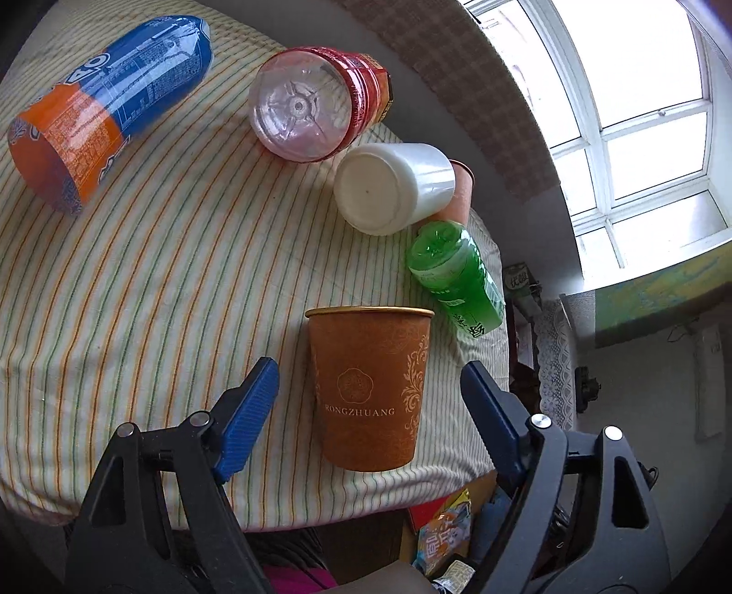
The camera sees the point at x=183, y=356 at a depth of 110 millimeters.
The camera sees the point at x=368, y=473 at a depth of 169 millimeters.
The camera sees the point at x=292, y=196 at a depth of 183 millimeters.
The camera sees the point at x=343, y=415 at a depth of 125 millimeters.
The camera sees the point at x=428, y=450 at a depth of 222 millimeters.
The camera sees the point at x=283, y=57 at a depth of 121 millimeters.
